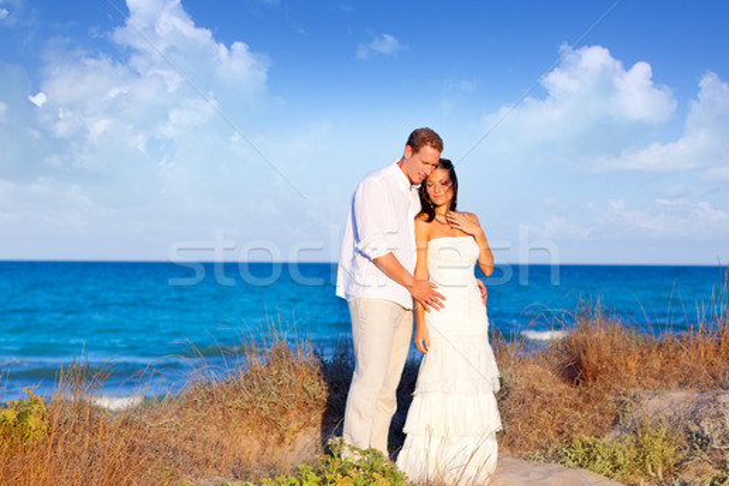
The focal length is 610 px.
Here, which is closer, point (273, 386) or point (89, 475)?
point (89, 475)

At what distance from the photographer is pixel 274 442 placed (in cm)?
586

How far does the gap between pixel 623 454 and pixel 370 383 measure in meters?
2.36

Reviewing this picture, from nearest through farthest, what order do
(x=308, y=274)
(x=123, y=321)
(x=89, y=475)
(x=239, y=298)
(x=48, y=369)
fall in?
1. (x=89, y=475)
2. (x=48, y=369)
3. (x=123, y=321)
4. (x=239, y=298)
5. (x=308, y=274)

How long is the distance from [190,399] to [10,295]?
107 feet

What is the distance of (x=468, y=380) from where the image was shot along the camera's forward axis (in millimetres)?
4491

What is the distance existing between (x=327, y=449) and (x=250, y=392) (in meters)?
1.24

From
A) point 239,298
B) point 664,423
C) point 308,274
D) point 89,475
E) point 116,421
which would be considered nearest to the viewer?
point 89,475

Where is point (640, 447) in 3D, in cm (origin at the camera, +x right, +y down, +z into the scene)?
(229, 169, 501)

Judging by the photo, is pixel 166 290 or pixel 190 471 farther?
pixel 166 290

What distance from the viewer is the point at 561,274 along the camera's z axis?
60.9 meters

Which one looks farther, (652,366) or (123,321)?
(123,321)

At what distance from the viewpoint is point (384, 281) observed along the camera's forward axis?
4.09m

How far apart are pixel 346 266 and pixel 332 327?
17062mm

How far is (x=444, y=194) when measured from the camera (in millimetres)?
4515

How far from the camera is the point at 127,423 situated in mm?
4823

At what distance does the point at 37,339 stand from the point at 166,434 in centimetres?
1620

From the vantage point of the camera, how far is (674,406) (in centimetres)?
576

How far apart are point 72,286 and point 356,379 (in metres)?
41.1

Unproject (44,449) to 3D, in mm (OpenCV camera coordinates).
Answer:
(-2045, 1323, 3856)

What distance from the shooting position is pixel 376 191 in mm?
4037

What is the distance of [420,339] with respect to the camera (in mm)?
4443

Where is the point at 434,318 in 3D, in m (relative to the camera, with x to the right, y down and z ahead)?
(0.51, 0.56, 4.46)
